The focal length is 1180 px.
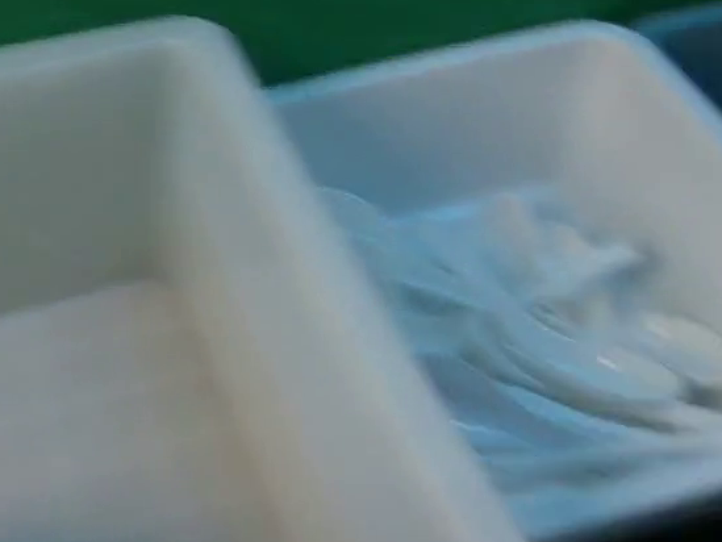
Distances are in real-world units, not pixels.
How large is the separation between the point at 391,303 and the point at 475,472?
0.205 metres

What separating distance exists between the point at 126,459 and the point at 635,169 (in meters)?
0.295

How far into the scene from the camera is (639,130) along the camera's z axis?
2.050 feet

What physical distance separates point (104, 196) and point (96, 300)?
60 millimetres

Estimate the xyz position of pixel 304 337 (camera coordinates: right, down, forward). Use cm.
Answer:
(-2.1, 2.5, 44.2)

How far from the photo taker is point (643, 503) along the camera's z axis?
1.363 feet

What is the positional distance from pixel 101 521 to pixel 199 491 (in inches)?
1.81

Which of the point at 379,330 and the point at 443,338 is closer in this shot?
the point at 379,330

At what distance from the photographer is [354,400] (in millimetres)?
404

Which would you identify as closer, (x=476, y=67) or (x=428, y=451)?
(x=428, y=451)

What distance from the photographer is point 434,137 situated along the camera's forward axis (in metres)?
0.651

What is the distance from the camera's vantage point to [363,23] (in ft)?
2.181

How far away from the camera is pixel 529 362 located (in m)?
0.544

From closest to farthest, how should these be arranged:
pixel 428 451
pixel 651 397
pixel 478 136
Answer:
1. pixel 428 451
2. pixel 651 397
3. pixel 478 136

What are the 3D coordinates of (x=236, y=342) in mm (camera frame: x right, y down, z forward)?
(-55, 32, 522)

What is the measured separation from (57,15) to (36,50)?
5.3 cm

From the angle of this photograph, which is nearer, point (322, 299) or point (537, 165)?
point (322, 299)

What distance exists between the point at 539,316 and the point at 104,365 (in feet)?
0.696

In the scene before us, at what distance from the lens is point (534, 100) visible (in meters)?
0.663

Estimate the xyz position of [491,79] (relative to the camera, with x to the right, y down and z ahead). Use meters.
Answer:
(0.067, -0.100, 0.646)

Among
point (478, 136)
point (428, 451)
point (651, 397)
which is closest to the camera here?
point (428, 451)

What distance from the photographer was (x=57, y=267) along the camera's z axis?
1.968 ft

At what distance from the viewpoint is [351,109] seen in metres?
0.624
